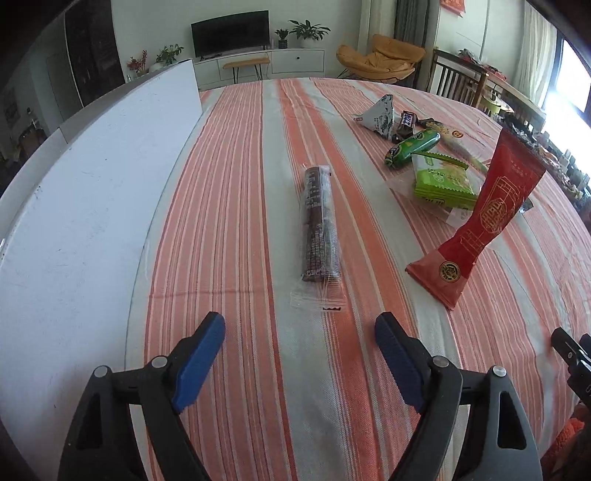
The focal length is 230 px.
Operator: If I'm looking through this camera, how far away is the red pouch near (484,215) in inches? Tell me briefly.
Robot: Around 3.9 inches.
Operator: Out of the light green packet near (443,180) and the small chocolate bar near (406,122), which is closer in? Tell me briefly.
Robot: The light green packet, it seems.
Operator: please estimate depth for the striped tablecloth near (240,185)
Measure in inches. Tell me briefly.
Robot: Roughly 7.3 inches from the viewpoint.
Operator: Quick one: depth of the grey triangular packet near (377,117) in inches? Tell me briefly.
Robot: The depth is 9.1 inches.
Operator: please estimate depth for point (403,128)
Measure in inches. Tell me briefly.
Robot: Roughly 9.0 inches from the viewpoint.
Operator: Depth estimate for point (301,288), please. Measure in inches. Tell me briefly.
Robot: The camera is 5.2 inches from point (301,288).
